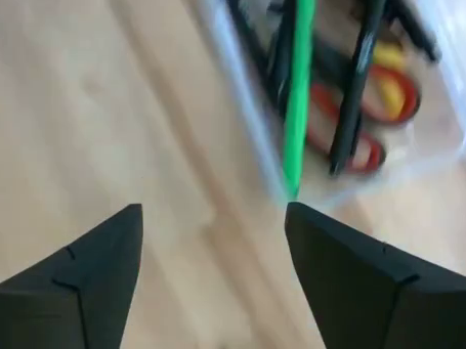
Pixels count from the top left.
What distance along the pointing axis separates the jaws from the green marker located at (303,84)?
Answer: 10.2 cm
How far to the left or right of where the gripper is pointing is the green marker located at (303,84)?
Answer: 5.4 cm right
Find the distance between the yellow stick located at (389,56) and the camera.
Answer: 21.5 cm
